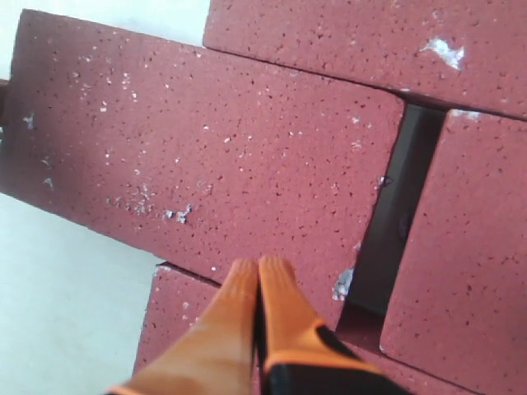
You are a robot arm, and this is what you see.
In the pointing direction, the distance still to close between the jaws and the red brick near (275, 152) is 9.6 cm.
The in-plane displacement between the gripper axis and the red brick near (275, 152) amounts to 0.8 cm right and 1.3 cm up.
